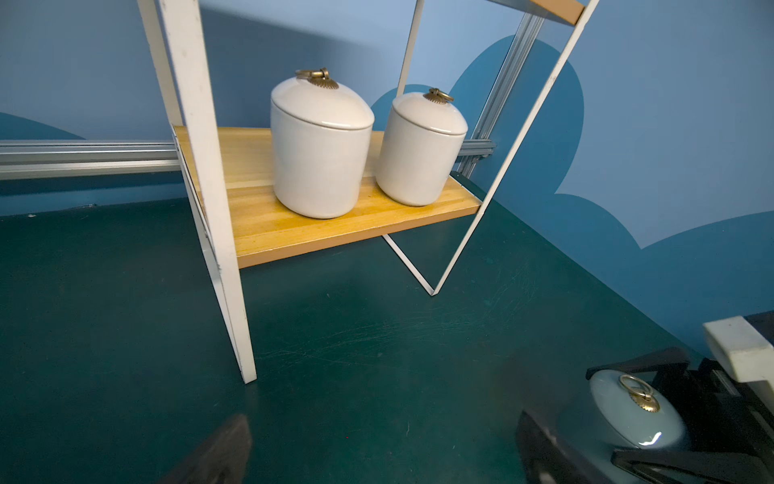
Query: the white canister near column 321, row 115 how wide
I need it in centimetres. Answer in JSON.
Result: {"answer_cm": 7.0}
